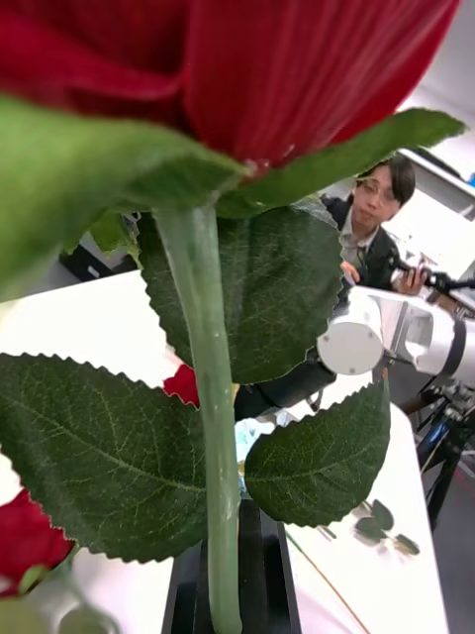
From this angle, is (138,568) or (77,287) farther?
(77,287)

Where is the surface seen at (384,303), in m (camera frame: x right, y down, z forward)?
(0.161, -0.015, 0.418)

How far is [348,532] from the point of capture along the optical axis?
1.734ft

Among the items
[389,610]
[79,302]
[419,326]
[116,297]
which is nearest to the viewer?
[419,326]

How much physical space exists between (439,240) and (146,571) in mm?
2655

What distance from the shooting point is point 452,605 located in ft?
5.487

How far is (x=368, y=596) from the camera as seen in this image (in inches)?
17.91

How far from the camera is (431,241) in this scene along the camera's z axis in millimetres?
2506

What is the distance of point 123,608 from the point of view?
0.318 m

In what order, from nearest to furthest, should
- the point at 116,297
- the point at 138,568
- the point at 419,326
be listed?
1. the point at 138,568
2. the point at 419,326
3. the point at 116,297

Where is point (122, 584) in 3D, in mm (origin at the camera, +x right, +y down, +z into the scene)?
(-98, 233, 333)

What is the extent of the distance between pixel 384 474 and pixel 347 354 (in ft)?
1.388

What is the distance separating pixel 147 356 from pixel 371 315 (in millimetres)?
368

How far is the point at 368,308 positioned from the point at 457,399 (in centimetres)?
95.5

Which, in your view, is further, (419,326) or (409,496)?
(409,496)

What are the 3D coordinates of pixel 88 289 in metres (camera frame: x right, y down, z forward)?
(-0.267, -0.050, 0.705)

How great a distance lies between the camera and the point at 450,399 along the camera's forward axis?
1.168 metres

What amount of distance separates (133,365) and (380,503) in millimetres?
447

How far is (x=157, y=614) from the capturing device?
0.327m

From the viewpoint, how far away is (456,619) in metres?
1.618

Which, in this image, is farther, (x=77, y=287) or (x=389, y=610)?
(x=77, y=287)

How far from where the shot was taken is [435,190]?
5274 mm

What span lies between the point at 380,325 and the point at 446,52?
507.5 centimetres
